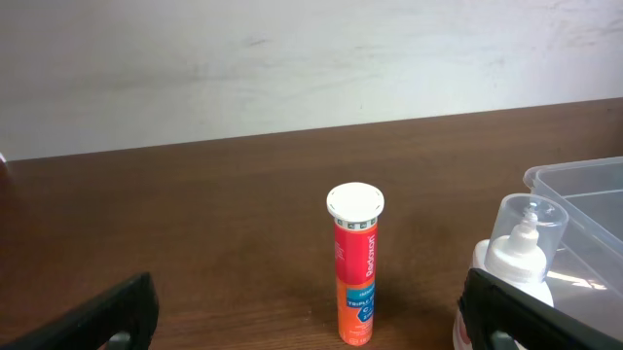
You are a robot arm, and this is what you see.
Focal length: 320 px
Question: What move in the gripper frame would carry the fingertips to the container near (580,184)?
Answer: The gripper should go 0.228 m right, 0.051 m down and 0.166 m forward.

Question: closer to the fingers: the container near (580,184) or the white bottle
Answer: I'd say the white bottle.

